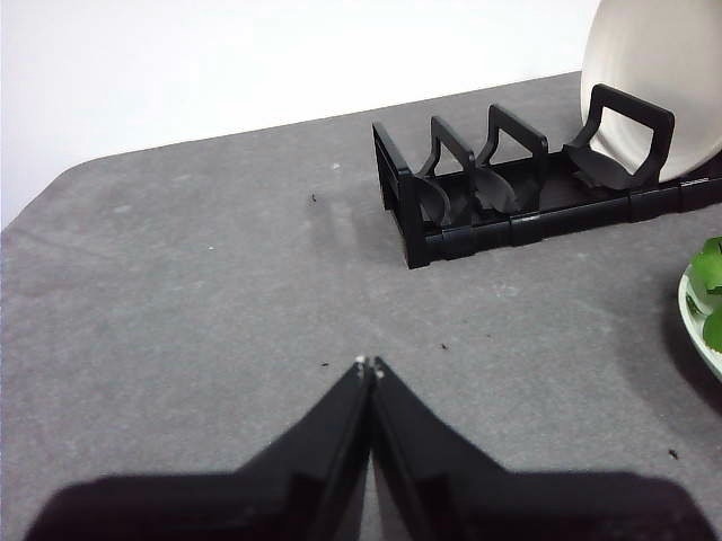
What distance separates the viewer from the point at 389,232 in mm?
447

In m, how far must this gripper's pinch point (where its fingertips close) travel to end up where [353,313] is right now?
0.23

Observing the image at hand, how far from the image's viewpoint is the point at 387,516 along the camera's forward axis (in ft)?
0.33

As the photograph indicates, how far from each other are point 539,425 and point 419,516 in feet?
0.68

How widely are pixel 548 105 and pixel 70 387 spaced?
627 millimetres

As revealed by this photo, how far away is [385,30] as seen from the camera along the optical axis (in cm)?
72.5

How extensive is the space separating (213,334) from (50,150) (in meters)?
0.54

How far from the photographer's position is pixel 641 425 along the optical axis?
0.25m

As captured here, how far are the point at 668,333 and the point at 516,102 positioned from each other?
1.606 ft

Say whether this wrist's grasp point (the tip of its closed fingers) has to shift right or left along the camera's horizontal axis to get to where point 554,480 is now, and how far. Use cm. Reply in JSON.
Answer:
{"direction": "right", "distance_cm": 2.0}

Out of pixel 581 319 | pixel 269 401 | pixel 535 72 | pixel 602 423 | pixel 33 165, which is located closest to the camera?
pixel 602 423

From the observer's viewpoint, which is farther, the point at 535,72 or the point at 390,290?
the point at 535,72

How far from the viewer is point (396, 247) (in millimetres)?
425

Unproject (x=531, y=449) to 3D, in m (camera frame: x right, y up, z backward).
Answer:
(0.079, -0.086, -0.249)

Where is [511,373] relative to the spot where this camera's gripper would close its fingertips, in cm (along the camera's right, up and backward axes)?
(8.1, -3.1, -15.9)

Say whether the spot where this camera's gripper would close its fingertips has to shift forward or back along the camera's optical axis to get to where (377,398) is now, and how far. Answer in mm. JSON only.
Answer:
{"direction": "back", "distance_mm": 27}

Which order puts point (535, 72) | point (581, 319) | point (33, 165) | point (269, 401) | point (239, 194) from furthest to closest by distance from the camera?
point (535, 72) → point (33, 165) → point (239, 194) → point (581, 319) → point (269, 401)

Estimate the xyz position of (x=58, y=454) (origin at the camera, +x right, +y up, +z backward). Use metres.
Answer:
(-0.174, -0.103, -0.288)

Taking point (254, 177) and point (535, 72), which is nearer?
point (254, 177)

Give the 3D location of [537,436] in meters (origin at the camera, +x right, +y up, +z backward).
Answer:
(0.083, -0.082, -0.255)

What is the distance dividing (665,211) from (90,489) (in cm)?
44.2

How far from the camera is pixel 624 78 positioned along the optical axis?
1.520 ft

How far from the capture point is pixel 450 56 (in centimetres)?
76.3

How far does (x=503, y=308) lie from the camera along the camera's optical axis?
1.113ft

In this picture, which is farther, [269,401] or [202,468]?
[269,401]

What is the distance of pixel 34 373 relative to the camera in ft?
1.15

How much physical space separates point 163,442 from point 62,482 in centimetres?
5.3
